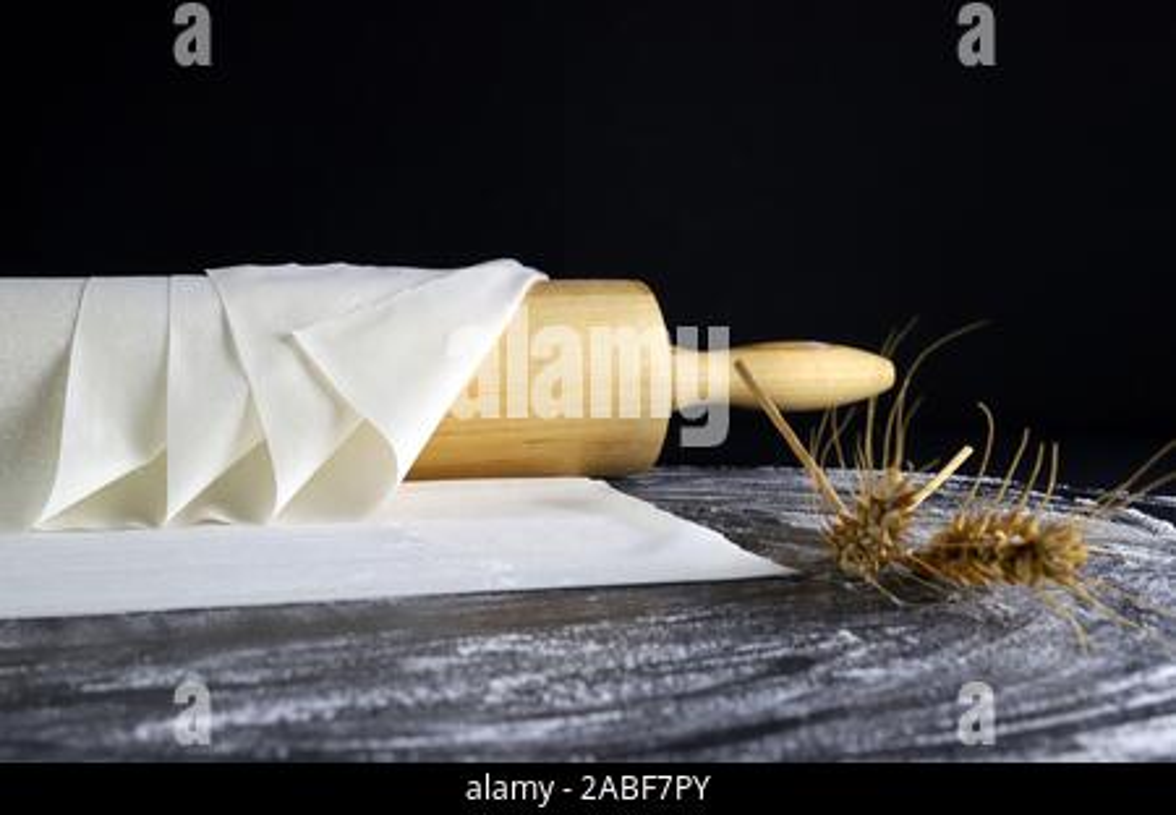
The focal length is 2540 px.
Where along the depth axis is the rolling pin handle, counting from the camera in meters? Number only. 0.992
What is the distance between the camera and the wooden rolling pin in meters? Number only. 0.974
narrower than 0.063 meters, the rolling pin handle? yes
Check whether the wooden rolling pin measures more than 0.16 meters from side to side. no
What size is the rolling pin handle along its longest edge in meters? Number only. 0.085
